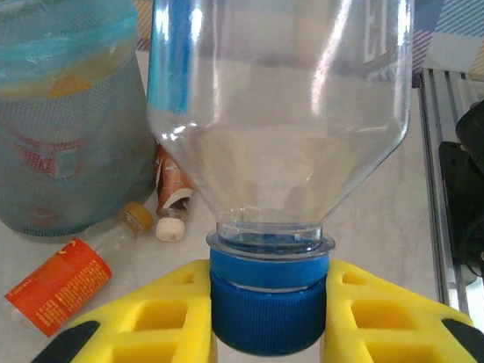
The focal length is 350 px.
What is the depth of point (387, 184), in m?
0.48
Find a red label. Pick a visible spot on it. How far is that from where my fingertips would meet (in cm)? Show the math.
Where the fingertips would meet: at (269, 283), depth ~ 9.3 cm
Red label: at (59, 287), depth ~ 32.3 cm
Forward = object depth - fingertip depth = 32.3 - 9.3 = 23.0 cm
Right of the fingertips ~ -19.7 cm
Down from the fingertips ~ 9.2 cm
Total distance = sqrt(forward**2 + right**2 + down**2) = sqrt(23.0**2 + (-19.7)**2 + 9.2**2) = 31.7 cm
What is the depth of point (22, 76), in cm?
24.1
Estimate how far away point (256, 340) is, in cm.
7.2
